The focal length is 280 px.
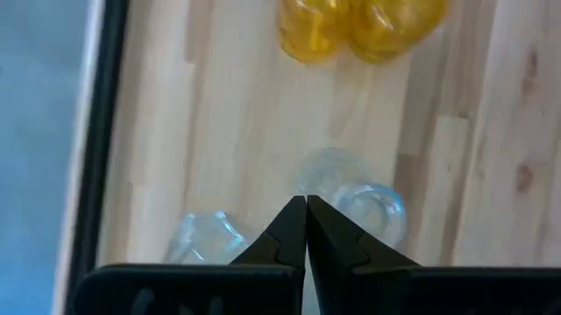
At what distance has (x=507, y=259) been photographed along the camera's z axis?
12.61 inches

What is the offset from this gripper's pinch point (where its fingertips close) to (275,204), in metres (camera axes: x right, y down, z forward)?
(-0.017, 0.025, 0.170)

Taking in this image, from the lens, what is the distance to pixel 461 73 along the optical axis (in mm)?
317

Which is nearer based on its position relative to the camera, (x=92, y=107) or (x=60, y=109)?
(x=92, y=107)

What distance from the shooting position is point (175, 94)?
0.321 meters

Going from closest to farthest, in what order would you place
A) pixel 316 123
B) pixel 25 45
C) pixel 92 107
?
pixel 316 123, pixel 92 107, pixel 25 45

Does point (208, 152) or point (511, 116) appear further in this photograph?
point (511, 116)

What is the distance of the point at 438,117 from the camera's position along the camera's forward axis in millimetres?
318

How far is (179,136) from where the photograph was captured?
12.66 inches

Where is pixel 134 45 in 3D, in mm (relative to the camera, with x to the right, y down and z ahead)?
(-168, -130, 321)

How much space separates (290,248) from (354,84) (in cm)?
23.9

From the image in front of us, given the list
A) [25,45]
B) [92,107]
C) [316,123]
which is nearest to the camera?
[316,123]

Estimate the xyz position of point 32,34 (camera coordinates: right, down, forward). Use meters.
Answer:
(-1.049, -0.528, 1.182)

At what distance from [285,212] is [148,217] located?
11.28 inches

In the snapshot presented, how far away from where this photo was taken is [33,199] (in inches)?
47.33

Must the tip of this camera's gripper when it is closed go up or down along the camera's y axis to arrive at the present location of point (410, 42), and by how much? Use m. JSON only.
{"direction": "up", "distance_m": 0.108}

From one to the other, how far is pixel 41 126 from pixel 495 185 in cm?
154.5

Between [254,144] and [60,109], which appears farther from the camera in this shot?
[60,109]

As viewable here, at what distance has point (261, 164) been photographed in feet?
0.917

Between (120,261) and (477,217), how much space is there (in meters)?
0.413

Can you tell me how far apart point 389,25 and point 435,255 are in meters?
0.257

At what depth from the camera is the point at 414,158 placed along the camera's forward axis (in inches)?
12.59

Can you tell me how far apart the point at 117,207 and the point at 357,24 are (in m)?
0.316

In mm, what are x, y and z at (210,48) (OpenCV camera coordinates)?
(-71, -110, 279)

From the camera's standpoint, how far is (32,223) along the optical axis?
120.6cm

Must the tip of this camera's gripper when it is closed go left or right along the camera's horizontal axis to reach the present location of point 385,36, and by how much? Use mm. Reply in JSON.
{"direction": "right", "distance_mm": 68}

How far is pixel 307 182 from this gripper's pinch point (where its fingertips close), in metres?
0.170
